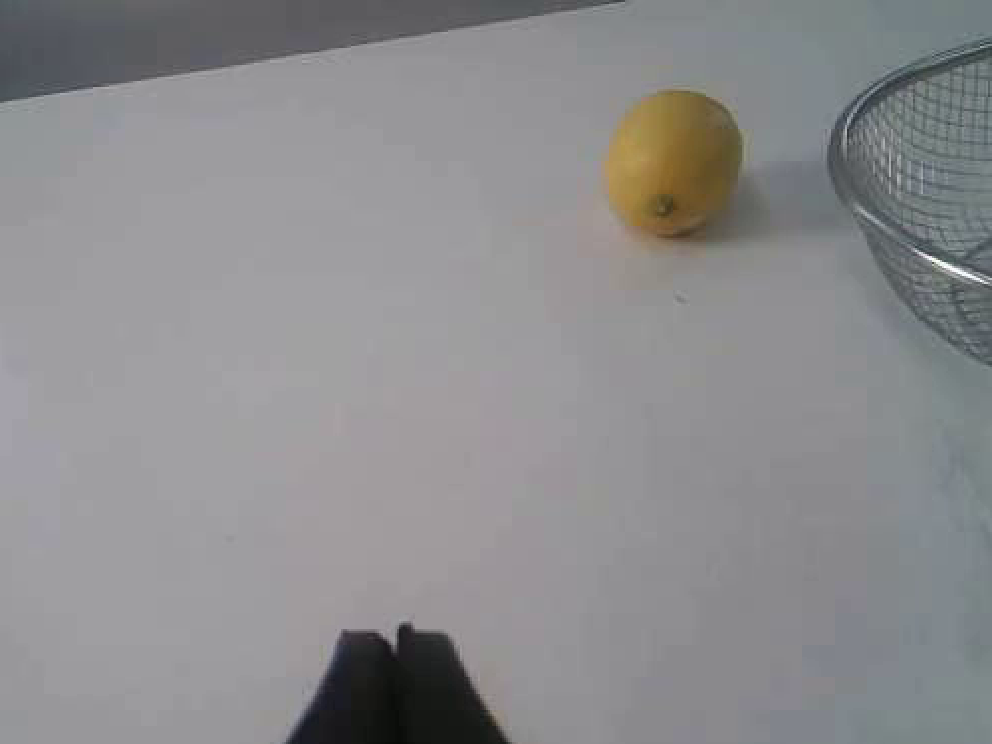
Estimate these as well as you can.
If the image were rotated by four quarter turns, would the basket at pixel (928, 156) sit on the right or left?
right
Cutting the print down the middle and keeping only the right piece, would you still have most of the lemon?
yes
